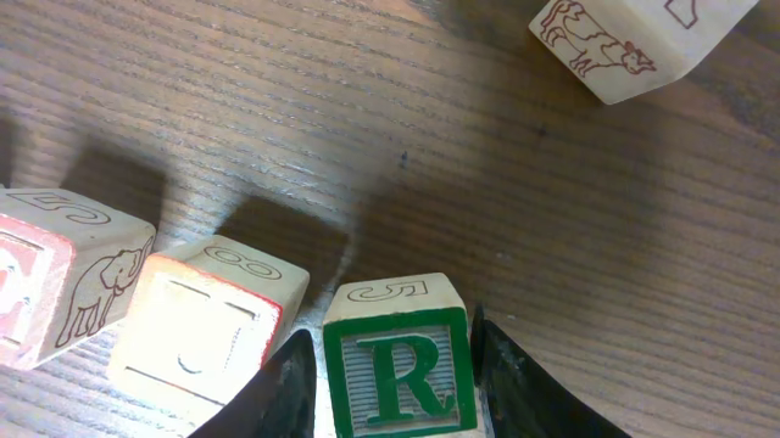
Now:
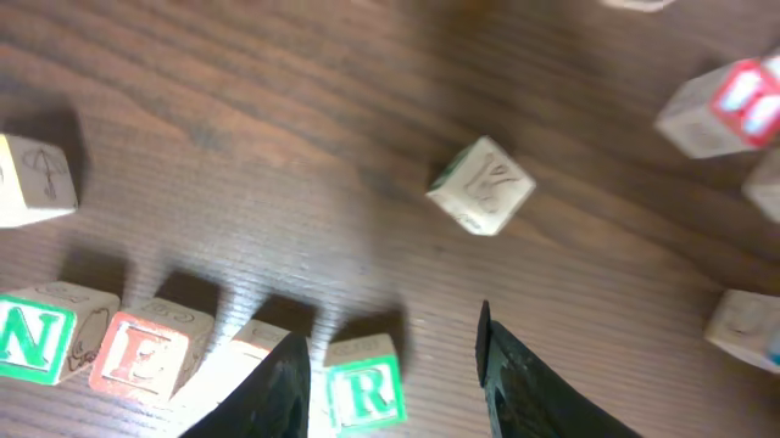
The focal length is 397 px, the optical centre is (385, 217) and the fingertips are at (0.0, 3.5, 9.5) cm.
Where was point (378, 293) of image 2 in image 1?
[429, 203]
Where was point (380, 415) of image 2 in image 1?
[429, 421]
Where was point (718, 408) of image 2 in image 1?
out of view
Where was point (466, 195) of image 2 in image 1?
out of view
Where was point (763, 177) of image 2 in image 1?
out of view
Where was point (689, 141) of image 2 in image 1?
out of view
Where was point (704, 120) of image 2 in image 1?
out of view
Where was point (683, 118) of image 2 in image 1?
out of view
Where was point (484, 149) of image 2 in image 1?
out of view
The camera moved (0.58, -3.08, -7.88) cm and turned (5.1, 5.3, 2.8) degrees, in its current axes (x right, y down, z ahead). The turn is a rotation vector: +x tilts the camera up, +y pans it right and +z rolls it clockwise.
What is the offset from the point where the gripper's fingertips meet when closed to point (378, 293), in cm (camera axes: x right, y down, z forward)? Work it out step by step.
Same point in image 1: (429, 203)
Lens distortion: small
Without the rotation = (429, 203) rotated by (-5.1, -5.3, -2.8) degrees = (392, 237)
Disparity in y = 237 - 293 = -56 px
Pixels from centre = 237 - 217 = 20 px
Depth = (focal length * move down - pixels from centre * move ahead) / disparity = (397 * (-3.08) - 20 * (-7.88)) / (-56) = (-1222.76 - (-157.6)) / (-56) = -1065.16 / (-56) = 19.0 cm
Right of the camera = (x - centre x) * depth / focal length = (378 - 385) * 19.0 / 397 = -0.3 cm
Down from the camera = (y - centre y) * depth / focal length = (293 - 217) * 19.0 / 397 = 3.6 cm
From the fingertips = (right, down, depth) - fingertips = (-0.3, 3.6, 19.0) - (0.0, 3.5, 9.5) = (-0.3, 0.1, 9.5) cm
Between the fingers? no
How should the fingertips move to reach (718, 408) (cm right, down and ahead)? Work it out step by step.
Same point in image 1: out of view, so can't triangulate
Depth by eye ≈ 20.4 cm
Right of the camera ≈ 17.3 cm
Down from the camera ≈ 10.0 cm
From the fingertips = (right, down, depth) - fingertips = (17.3, 10.0, 20.4) - (0.0, 3.5, 9.5) = (17.3, 6.5, 10.9) cm
Between the fingers? no
